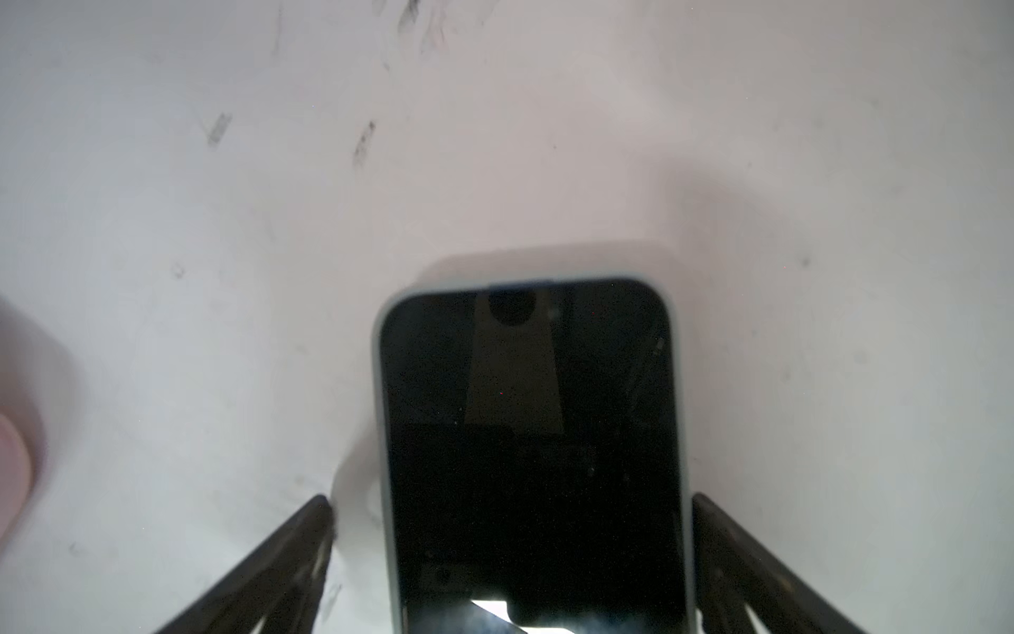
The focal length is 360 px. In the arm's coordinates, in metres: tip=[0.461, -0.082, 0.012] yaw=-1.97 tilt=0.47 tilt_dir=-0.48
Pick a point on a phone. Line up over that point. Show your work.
Phone: pixel (532, 440)
Going straight down, the gripper lands at: (505, 511)
Gap right in the picture ≈ 0.005 m
Gap up in the picture ≈ 0.021 m
Picture right, in the arm's axes = (cos(yaw), sin(yaw)) = (cos(-1.97), sin(-1.97)) = (-0.389, -0.921)
Picture up, in the arm's axes = (-sin(yaw), cos(yaw)) = (0.921, -0.389)
Move = gap right * picture right + gap up * picture up = 0.005 * (-0.389, -0.921) + 0.021 * (0.921, -0.389) = (0.017, -0.013) m
Goal = tip + move = (0.461, -0.082) + (0.017, -0.013) = (0.478, -0.095) m
Length of the move = sqrt(0.017^2 + (-0.013)^2) = 0.021 m
Lined up before the move (within 0.02 m)? 0.021 >= 0.02, so no
